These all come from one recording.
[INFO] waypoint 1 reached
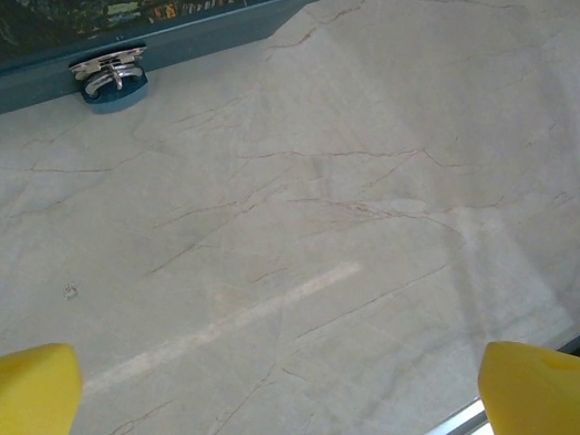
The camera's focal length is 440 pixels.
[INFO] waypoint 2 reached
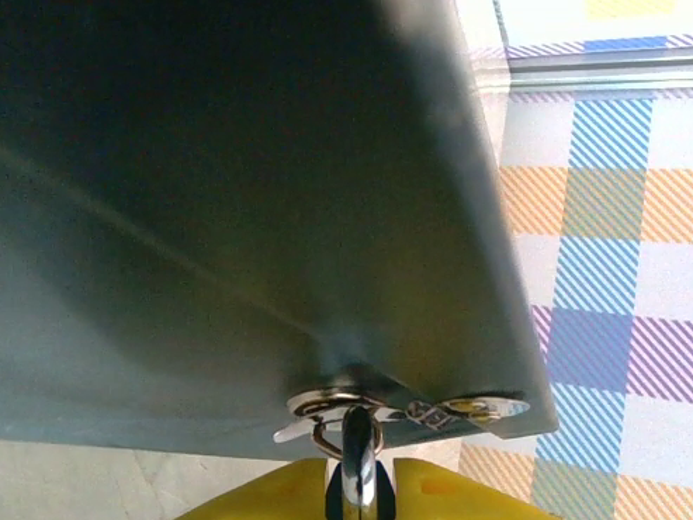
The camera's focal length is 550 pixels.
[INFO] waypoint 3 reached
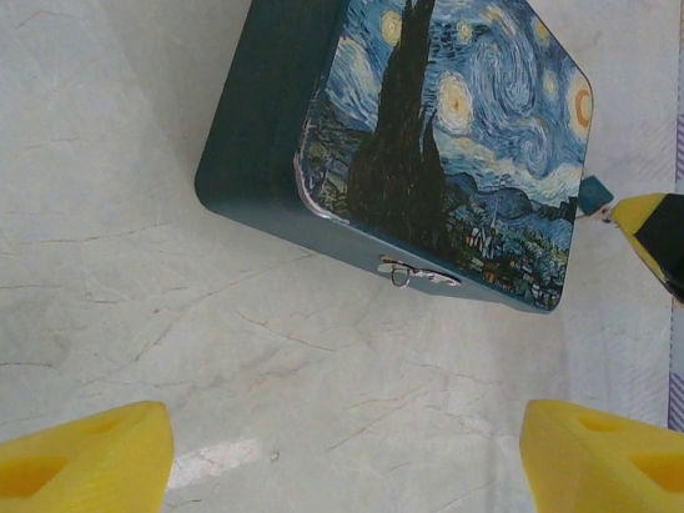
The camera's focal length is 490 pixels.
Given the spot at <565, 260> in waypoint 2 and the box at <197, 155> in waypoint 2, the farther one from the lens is the spot at <565, 260> in waypoint 2.
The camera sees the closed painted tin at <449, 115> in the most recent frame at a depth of 7.2 inches.
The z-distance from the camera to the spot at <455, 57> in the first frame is 9.5 inches.
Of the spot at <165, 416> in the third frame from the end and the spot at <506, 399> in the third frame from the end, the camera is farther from the spot at <165, 416> in the third frame from the end.
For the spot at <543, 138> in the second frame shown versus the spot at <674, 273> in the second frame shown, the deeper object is the spot at <543, 138> in the second frame shown.
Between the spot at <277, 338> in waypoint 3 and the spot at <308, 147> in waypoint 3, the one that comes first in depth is the spot at <308, 147> in waypoint 3.
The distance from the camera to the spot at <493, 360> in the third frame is 13.7 inches.
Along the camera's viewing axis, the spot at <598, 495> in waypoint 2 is 23.1 inches out.
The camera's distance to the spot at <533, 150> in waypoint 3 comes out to 8.8 inches.
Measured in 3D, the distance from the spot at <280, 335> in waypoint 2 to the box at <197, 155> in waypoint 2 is 1.5 inches.
